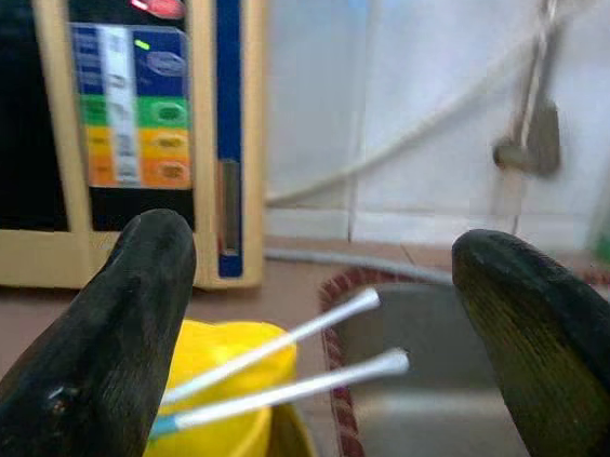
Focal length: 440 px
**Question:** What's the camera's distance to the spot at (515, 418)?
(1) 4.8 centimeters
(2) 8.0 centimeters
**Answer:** (2) 8.0 centimeters

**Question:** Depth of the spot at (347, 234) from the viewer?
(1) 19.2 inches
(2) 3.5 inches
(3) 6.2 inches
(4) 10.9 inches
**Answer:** (1) 19.2 inches

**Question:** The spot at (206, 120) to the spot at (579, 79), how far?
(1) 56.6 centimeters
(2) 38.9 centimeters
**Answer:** (2) 38.9 centimeters

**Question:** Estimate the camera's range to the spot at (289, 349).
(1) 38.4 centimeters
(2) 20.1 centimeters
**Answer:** (2) 20.1 centimeters

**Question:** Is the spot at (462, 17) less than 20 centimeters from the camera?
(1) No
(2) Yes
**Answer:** (1) No

